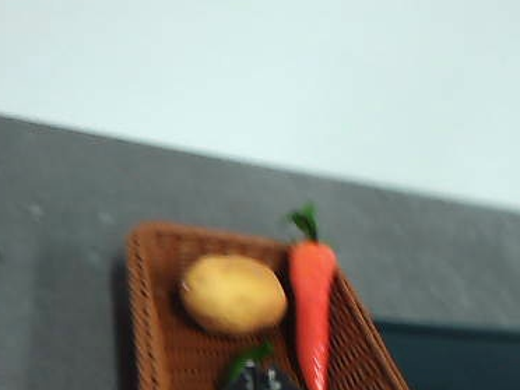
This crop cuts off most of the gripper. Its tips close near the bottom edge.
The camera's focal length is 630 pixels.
1. From the fingertips, how far forward (along the gripper axis) is the wicker basket near (x=182, y=361), in centimeters?
30 centimeters
2. What is the separation between the fingertips and the orange carrot near (x=312, y=257), in centimeters?
40 centimeters
3. Is the gripper currently to the right of the wicker basket near (x=182, y=361), so that it must move left?
yes
